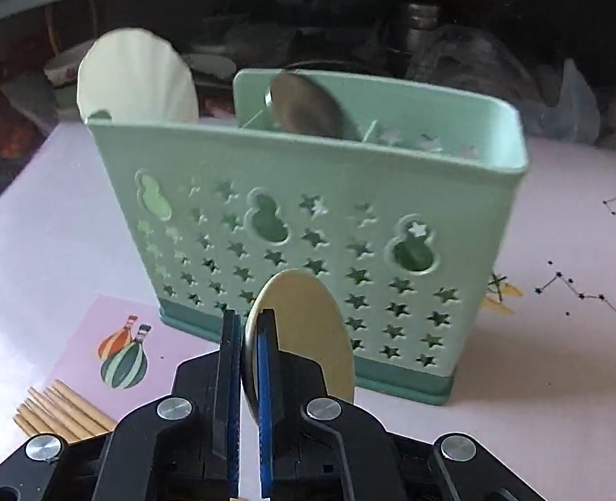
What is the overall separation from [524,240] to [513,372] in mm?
123

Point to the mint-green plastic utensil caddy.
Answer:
(312, 221)

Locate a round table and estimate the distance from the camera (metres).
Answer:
(76, 251), 0.332 metres

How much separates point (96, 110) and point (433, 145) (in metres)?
0.18

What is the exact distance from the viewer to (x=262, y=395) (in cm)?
8.9

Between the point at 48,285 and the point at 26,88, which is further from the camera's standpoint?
the point at 26,88

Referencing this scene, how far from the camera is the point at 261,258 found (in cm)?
21.8

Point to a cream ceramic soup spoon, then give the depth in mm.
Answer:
[306,340], 139 mm

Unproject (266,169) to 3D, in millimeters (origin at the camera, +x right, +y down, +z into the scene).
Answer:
(-17, -34, 176)

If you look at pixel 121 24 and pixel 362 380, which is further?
pixel 121 24

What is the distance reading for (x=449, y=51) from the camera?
1.574 feet

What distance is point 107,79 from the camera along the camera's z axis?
203mm

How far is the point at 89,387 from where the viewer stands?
24.0 centimetres

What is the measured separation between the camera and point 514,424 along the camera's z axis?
0.21m

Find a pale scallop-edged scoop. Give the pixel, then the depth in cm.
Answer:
(135, 76), 21.4 cm

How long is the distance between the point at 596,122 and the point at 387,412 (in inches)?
19.51

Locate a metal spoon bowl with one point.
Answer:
(306, 107)

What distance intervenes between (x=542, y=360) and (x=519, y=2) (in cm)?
72.9

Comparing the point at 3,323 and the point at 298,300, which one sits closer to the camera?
the point at 298,300

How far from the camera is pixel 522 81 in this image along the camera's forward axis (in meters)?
0.47

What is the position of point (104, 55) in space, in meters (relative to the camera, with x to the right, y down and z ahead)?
(-0.111, -0.107, 0.198)

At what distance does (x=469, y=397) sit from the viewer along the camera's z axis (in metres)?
0.23
